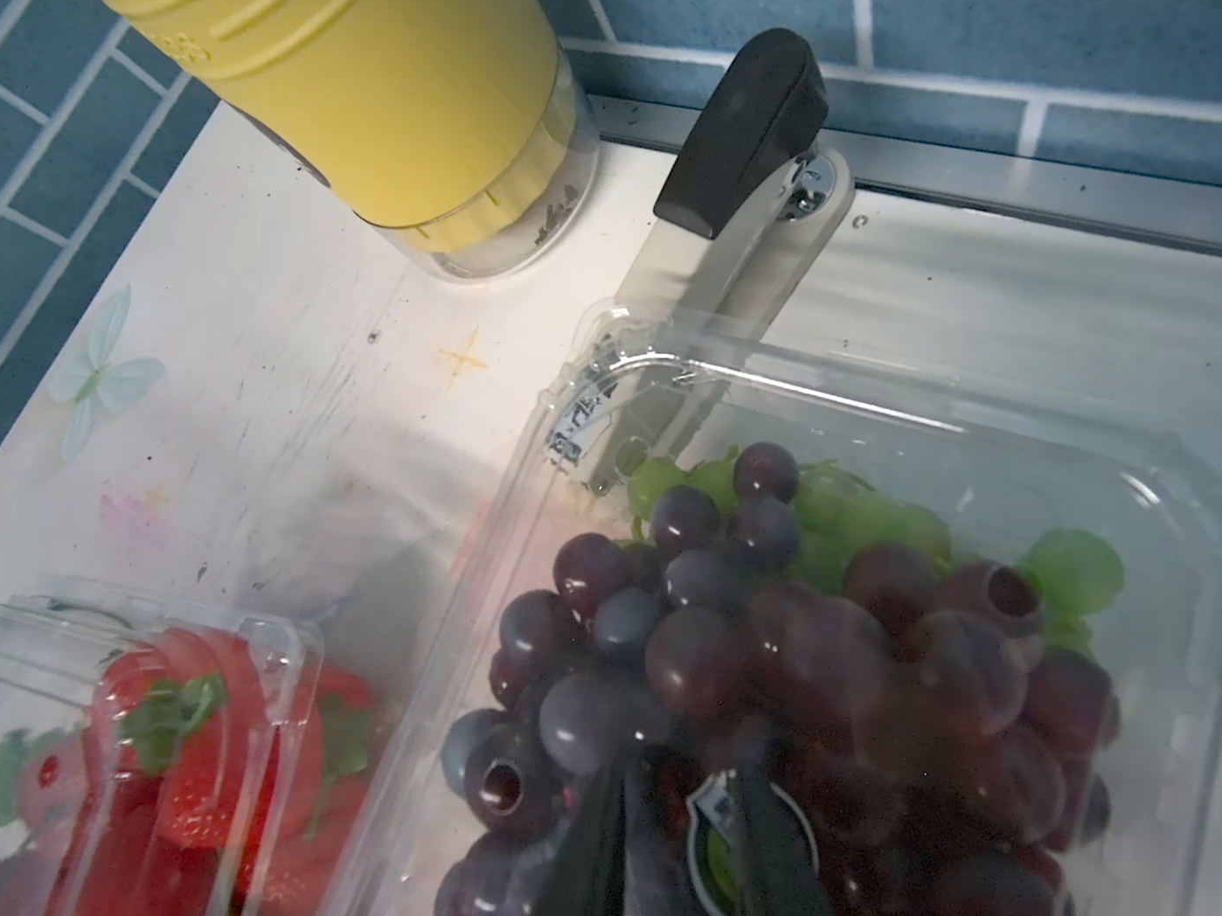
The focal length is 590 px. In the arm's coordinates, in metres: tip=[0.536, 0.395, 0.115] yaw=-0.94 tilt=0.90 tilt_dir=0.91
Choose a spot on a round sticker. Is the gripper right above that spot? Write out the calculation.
Round sticker: pixel (714, 836)
Where the gripper would land: (676, 787)
Error right in the picture ~ 0.007 m
Error up in the picture ~ -0.007 m
Picture right, in the arm's axes = (cos(yaw), sin(yaw)) = (cos(-0.94), sin(-0.94)) = (0.590, -0.808)
Picture up, in the arm's axes = (-sin(yaw), cos(yaw)) = (0.808, 0.590)
Move = error right * picture right + error up * picture up = 0.007 * (0.590, -0.808) + (-0.007) * (0.808, 0.590) = (-0.002, -0.010) m
Goal = tip + move = (0.536, 0.395) + (-0.002, -0.010) = (0.534, 0.385) m
Distance to move = sqrt((-0.002)**2 + (-0.010)**2) = 0.010 m
Lined up (within 0.02 m)? 0.010 < 0.02, so yes
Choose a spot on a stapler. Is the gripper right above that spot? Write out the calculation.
Stapler: pixel (733, 211)
Where the gripper would land: (676, 787)
Error right in the picture ~ 0.008 m
Error up in the picture ~ 0.145 m
Picture right, in the arm's axes = (cos(yaw), sin(yaw)) = (cos(-0.94), sin(-0.94)) = (0.590, -0.808)
Picture up, in the arm's axes = (-sin(yaw), cos(yaw)) = (0.808, 0.590)
Move = error right * picture right + error up * picture up = 0.008 * (0.590, -0.808) + 0.145 * (0.808, 0.590) = (0.122, 0.079) m
Goal = tip + move = (0.536, 0.395) + (0.122, 0.079) = (0.658, 0.474) m
Distance to move = sqrt(0.122**2 + 0.079**2) = 0.145 m
Lined up (within 0.02 m)? 0.145 >= 0.02, so no
